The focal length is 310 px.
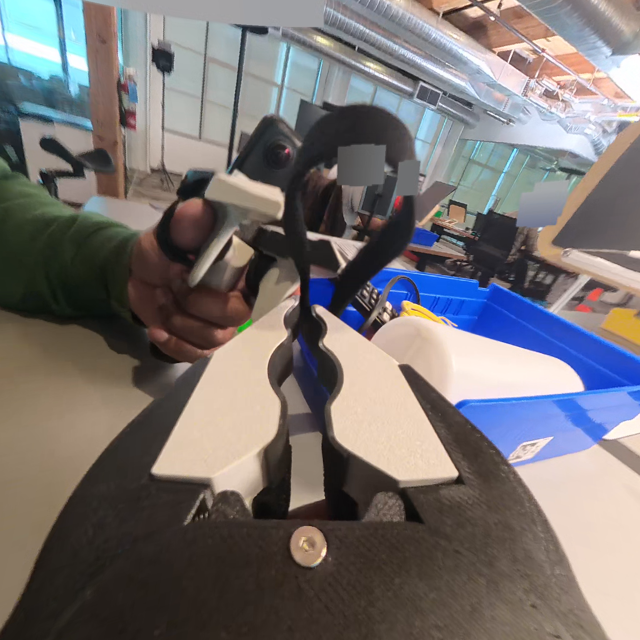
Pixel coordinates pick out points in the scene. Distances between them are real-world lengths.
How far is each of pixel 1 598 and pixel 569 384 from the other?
1.175 feet

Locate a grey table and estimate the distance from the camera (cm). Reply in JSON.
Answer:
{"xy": [39, 423], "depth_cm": 19.2}

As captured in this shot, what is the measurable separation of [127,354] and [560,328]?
0.458m

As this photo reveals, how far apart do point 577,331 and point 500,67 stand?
21.322 ft

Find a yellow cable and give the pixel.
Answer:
[423, 311]

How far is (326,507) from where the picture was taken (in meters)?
0.195

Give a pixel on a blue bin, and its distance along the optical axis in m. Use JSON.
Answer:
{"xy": [539, 407], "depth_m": 0.193}

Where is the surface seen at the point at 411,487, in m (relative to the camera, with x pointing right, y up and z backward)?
(0.018, -0.034, -0.063)

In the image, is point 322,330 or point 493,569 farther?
point 322,330

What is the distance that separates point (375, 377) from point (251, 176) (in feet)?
0.728

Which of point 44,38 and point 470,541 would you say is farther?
point 44,38

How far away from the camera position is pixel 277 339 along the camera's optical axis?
103 millimetres

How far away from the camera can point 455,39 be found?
4511mm

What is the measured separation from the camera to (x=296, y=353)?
13.58 inches

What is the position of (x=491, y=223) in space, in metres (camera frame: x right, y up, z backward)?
(2.000, 1.119, -3.778)

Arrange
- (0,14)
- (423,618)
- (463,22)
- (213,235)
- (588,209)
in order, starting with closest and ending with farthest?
1. (423,618)
2. (213,235)
3. (588,209)
4. (0,14)
5. (463,22)

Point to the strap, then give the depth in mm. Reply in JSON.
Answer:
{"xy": [359, 123], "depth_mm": 90}

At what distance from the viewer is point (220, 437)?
7.0 cm

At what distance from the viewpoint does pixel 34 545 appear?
0.138 meters

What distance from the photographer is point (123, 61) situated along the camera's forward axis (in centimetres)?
431.8

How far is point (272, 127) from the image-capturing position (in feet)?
0.790

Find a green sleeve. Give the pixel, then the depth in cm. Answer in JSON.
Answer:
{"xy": [31, 239], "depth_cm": 25.6}

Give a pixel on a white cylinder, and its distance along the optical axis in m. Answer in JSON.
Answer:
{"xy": [471, 363], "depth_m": 0.179}
